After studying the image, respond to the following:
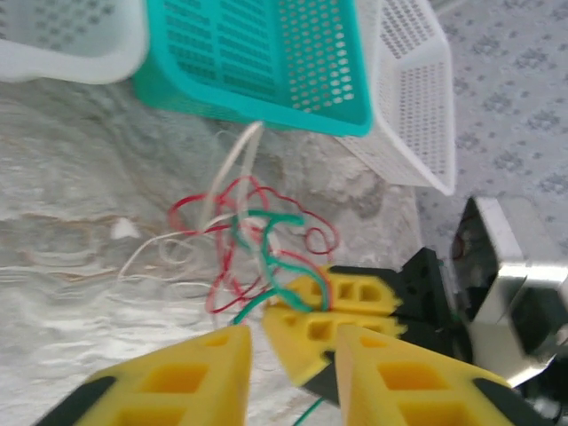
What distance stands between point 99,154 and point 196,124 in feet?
0.332

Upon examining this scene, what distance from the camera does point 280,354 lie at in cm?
16.9

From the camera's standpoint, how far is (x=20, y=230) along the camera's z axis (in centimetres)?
23.0

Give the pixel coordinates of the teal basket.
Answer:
(265,97)

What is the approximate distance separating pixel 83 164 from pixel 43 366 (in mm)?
144

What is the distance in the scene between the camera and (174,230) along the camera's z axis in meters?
0.312

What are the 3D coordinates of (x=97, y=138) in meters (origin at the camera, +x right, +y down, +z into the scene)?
(-0.152, -0.059, 0.275)

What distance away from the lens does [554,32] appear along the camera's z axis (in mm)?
604

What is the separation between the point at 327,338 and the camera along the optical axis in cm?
15.9

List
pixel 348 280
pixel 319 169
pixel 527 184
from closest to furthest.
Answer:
1. pixel 348 280
2. pixel 319 169
3. pixel 527 184

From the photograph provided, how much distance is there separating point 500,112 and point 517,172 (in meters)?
0.120

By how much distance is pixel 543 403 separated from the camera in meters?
0.175

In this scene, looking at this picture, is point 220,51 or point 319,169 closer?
point 220,51

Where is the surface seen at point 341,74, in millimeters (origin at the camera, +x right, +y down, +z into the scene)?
(61, -161, 402)

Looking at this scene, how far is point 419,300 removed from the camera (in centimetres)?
17.8

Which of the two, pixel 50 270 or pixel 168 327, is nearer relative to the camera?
pixel 50 270

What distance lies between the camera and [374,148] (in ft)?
1.608

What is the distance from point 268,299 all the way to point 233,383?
106 millimetres
